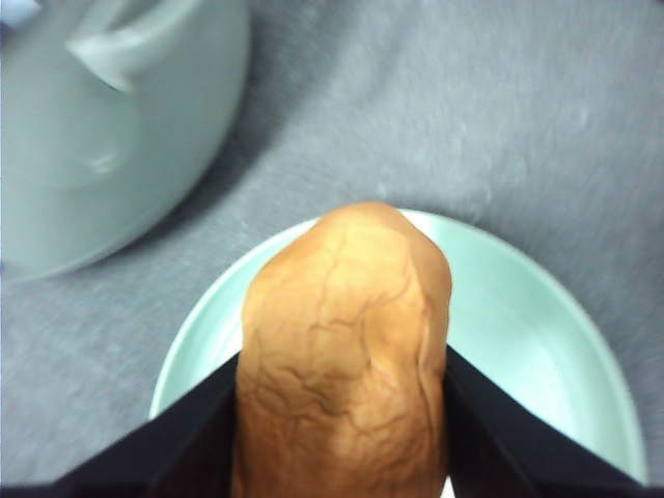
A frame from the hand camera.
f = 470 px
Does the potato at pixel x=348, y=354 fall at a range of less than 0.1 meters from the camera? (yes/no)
yes
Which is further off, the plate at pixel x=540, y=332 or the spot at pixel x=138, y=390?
The spot at pixel x=138, y=390 lies farther out.
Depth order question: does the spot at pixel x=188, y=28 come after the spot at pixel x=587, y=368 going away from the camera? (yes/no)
no
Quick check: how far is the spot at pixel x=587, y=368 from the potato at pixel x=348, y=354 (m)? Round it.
It's about 0.15 meters.
